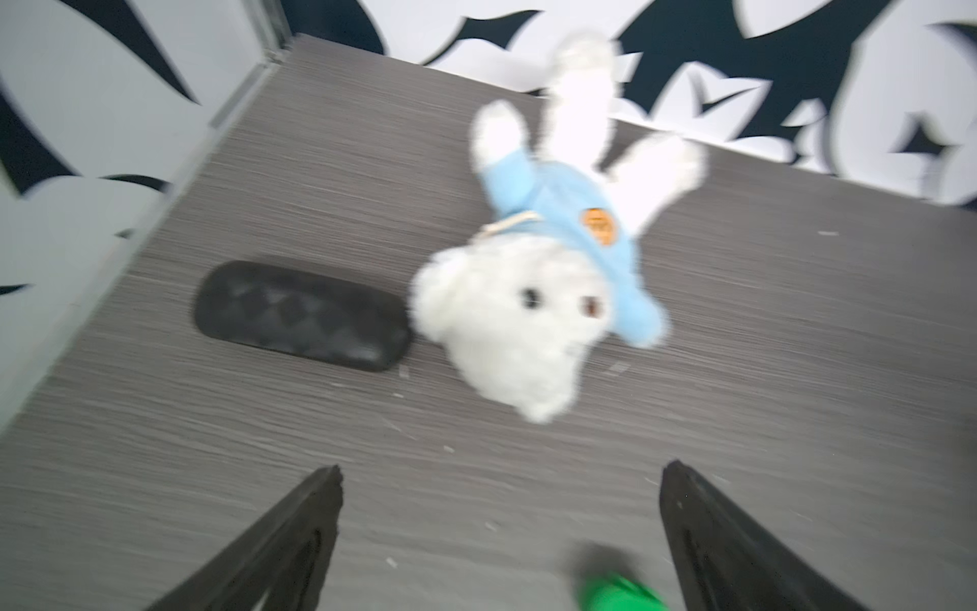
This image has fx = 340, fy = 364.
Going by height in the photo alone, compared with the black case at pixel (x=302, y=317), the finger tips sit lower.
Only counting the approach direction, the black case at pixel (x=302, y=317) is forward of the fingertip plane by 15.5 centimetres.
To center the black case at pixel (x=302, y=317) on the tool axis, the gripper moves 14.4 centimetres to the left and 4.0 centimetres down.
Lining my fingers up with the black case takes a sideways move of 14.4 centimetres to the left.
